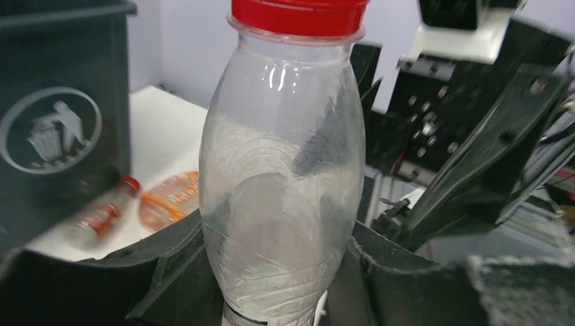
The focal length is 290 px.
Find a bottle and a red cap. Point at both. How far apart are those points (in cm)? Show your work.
Bottle: at (282, 152), depth ≈ 6.9 cm
Red cap: at (326, 18), depth ≈ 5.9 cm
Offset across the image ≈ 2.8 cm
Depth offset = 6.9 - 5.9 = 1.0 cm
Straight-line distance = sqrt(offset across the image^2 + depth offset^2) = sqrt(2.8^2 + 1.0^2) = 3.0 cm
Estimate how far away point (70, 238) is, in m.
0.49
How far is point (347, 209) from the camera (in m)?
0.08
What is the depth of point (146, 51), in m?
0.83
